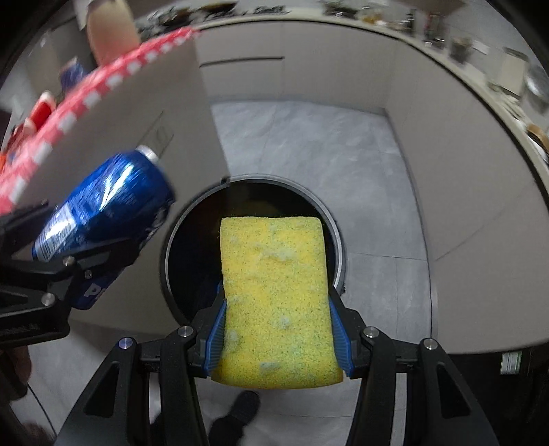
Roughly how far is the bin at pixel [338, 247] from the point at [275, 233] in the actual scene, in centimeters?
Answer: I'd say 15.0 cm.
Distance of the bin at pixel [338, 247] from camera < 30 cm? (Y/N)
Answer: Y
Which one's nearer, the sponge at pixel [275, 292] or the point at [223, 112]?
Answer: The closer one is the sponge at pixel [275, 292].
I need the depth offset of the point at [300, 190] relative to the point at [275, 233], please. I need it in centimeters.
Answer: It's 16.4 cm deeper.
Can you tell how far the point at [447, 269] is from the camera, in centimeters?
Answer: About 70.6 cm.
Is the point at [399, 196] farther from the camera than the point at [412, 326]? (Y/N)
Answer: Y
